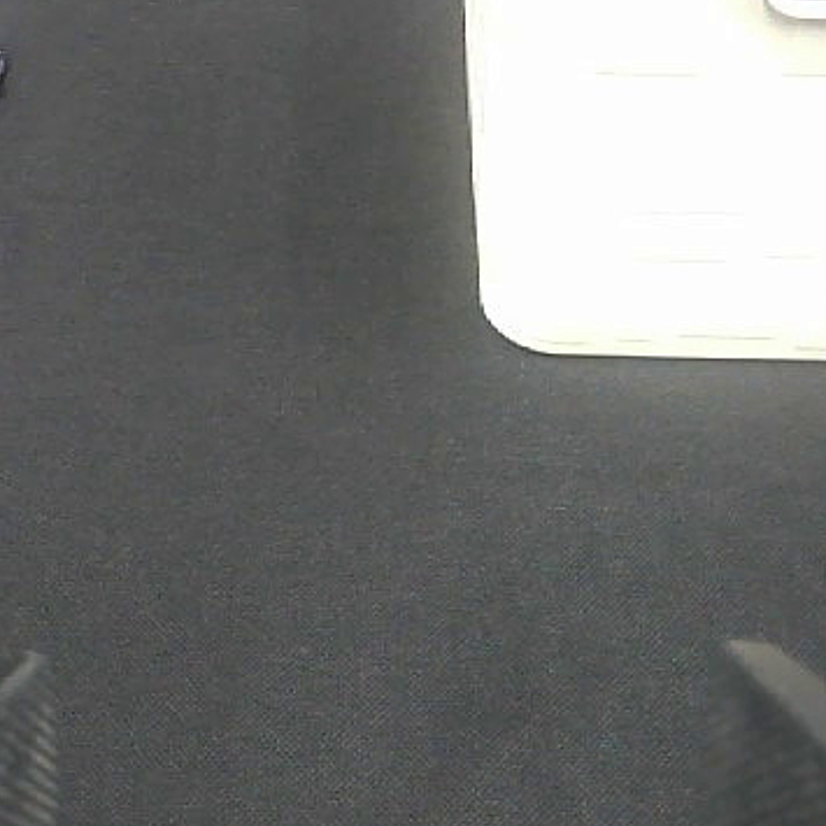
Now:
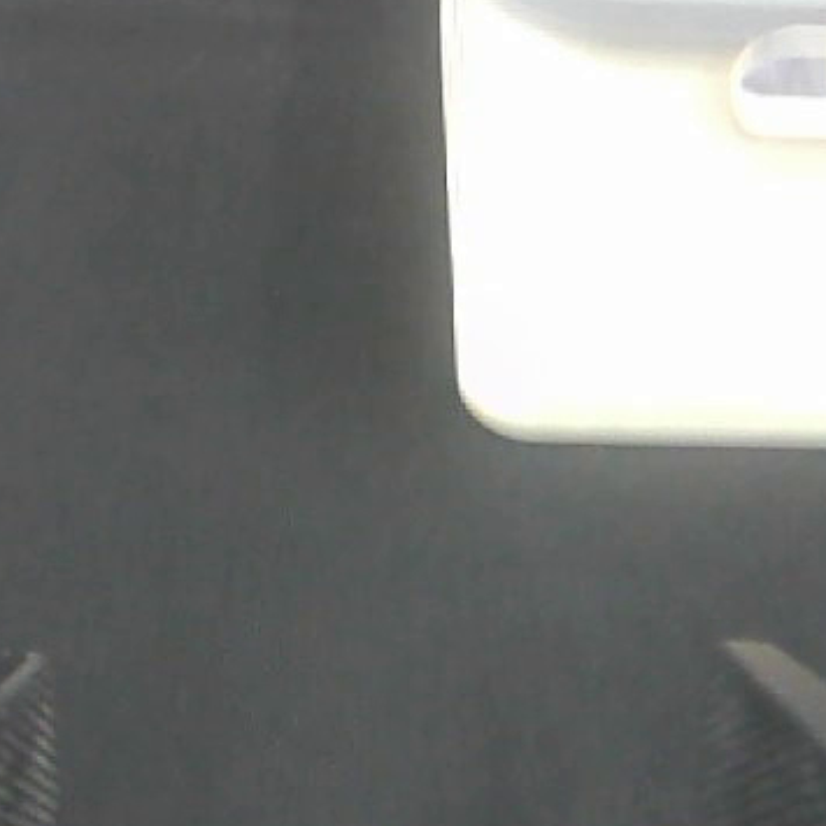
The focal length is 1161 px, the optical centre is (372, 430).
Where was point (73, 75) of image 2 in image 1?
[92, 14]
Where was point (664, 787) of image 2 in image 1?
[690, 689]
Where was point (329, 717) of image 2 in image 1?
[352, 622]
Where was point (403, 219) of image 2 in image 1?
[424, 150]
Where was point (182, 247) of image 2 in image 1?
[202, 177]
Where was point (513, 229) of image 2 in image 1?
[537, 125]
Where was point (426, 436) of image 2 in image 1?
[449, 356]
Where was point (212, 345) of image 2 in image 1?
[233, 270]
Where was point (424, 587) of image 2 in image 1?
[447, 499]
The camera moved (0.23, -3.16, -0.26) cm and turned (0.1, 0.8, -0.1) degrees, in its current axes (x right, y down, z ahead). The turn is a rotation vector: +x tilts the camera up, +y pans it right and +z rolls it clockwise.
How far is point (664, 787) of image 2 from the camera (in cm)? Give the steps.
Same point in image 1: (690, 689)
Lens distortion: small
Corrected for the turn = (690, 689) rotated by (-0.1, -0.8, 0.1) degrees = (672, 691)
Shift in y = 691 − 787 = -96 px
Pixels from centre = 691 − 430 = 261 px
Depth = (focal length × move down − pixels from centre × move ahead) ÷ shift = (1161 × (-3.16) − 261 × (-0.26)) ÷ (-96) = (-3668.76 − (-67.86)) ÷ (-96) = -3600.9 ÷ (-96) = 37.5 cm
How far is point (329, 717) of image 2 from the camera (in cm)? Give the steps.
Same point in image 1: (352, 622)
Lens distortion: small
Corrected for the turn = (352, 622) rotated by (-0.1, -0.8, 0.1) degrees = (335, 624)
Shift in y = 624 − 717 = -93 px
Pixels from centre = 624 − 430 = 194 px
Depth = (focal length × move down − pixels from centre × move ahead) ÷ shift = (1161 × (-3.16) − 194 × (-0.26)) ÷ (-93) = (-3668.76 − (-50.44)) ÷ (-93) = -3618.32 ÷ (-93) = 38.9 cm
